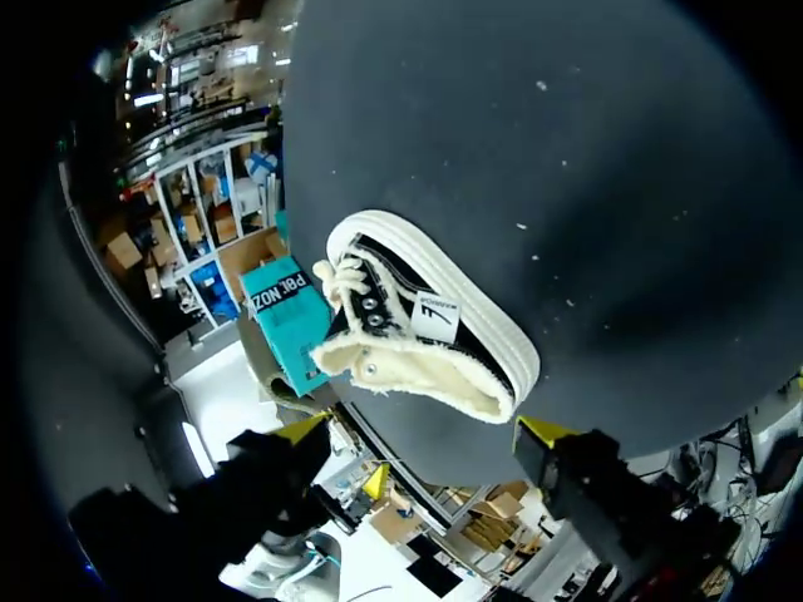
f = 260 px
**Question:** I'm trying to figure out the layout here. Is the teal box at (291,312) on the left or the right of the shoe at (417,329) in the photo?
A: right
B: left
**Answer:** B

**Question:** is a 0.06 metres opening between the fingers wide enough for the shoe at (417,329)?
A: Yes
B: No
**Answer:** B

**Question:** Moving the teal box at (291,312) so it sits at the shoe at (417,329): farther from the camera, or closer to the camera?
A: farther
B: closer
**Answer:** B

